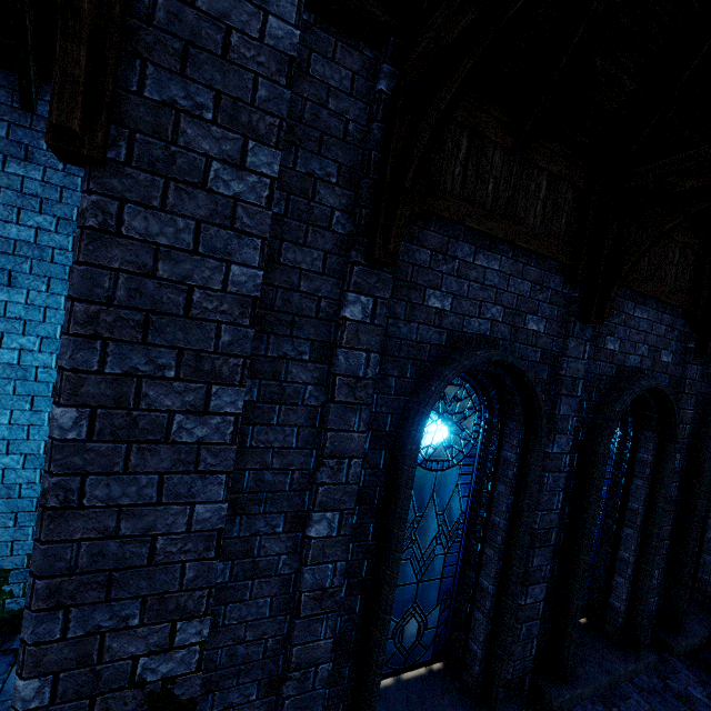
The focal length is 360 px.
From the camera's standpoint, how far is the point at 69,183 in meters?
4.58

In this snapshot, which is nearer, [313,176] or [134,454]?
[134,454]

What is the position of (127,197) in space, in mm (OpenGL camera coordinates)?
(-1265, 877, -1970)

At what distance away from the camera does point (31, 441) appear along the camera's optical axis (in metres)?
4.66

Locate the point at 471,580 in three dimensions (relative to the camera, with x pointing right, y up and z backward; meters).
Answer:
(1.48, -2.86, -4.52)

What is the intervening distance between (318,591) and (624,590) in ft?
17.4

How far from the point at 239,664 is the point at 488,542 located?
291cm

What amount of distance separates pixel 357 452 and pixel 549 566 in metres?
3.38

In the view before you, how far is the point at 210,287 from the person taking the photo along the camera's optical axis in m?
2.19

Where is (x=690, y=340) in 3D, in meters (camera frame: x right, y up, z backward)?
(5.34, 0.24, -5.67)

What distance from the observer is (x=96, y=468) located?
79.7 inches

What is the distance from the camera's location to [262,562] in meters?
3.02

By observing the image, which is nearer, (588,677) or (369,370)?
(369,370)

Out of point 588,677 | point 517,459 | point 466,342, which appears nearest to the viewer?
point 466,342

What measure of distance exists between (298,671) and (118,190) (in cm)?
401

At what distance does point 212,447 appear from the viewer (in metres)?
2.28

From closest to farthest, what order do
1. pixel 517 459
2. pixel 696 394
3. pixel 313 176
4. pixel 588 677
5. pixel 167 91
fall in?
pixel 167 91, pixel 313 176, pixel 517 459, pixel 588 677, pixel 696 394

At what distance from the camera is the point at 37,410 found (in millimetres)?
4652

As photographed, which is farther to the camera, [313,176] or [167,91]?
[313,176]

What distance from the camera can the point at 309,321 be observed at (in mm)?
2998

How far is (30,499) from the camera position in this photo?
471 cm

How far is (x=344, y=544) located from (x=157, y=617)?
1549mm

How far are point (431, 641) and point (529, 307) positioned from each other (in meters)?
4.30
